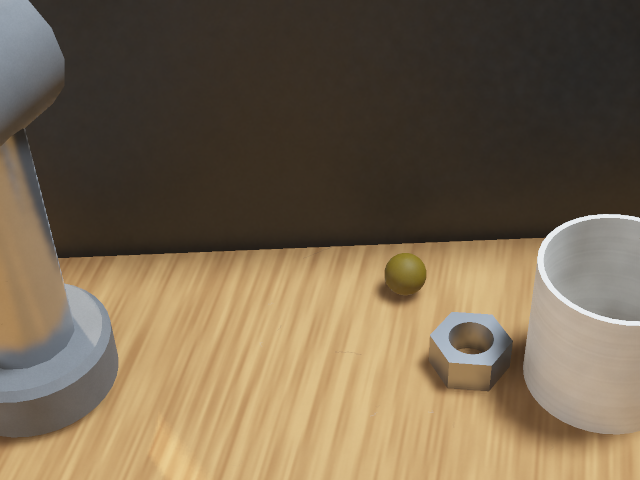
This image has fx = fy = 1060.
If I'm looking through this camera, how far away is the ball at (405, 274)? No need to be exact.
0.61m
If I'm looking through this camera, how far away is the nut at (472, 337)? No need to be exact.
0.59m
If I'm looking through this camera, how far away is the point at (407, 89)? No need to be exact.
0.59m
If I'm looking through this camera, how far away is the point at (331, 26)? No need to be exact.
0.57m
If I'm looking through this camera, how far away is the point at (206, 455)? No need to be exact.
0.54m
